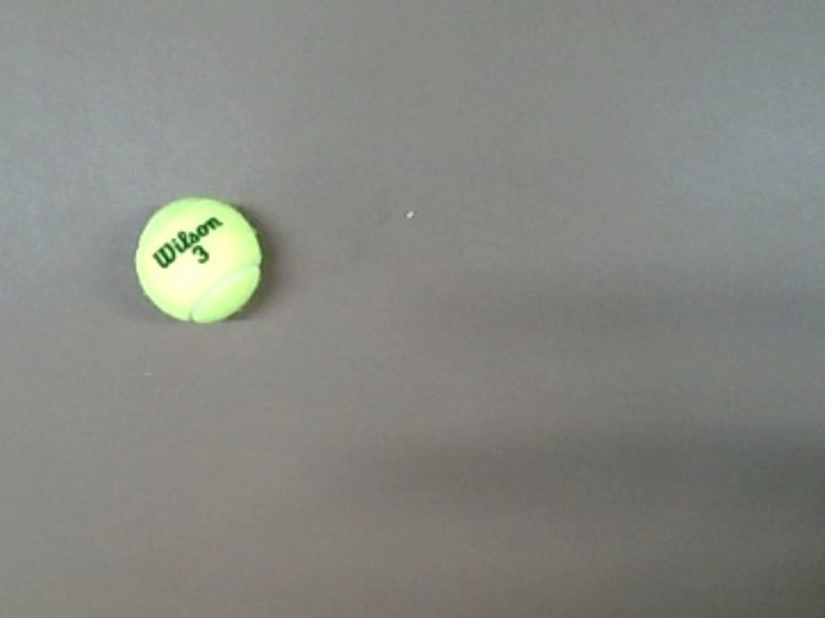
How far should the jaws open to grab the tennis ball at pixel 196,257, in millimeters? About 66 millimeters, judging by the image.
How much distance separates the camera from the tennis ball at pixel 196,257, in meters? Looks like 0.463 meters.
